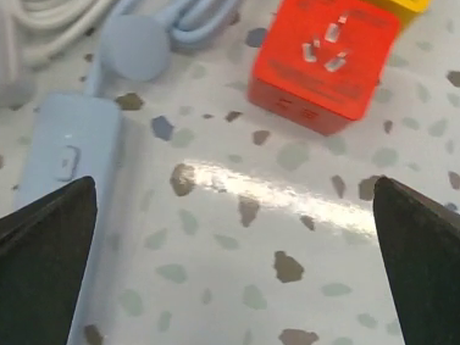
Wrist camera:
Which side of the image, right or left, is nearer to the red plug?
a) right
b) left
a
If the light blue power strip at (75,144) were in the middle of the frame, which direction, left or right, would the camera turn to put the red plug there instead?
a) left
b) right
b
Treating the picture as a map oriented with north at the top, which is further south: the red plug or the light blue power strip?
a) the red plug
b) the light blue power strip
b
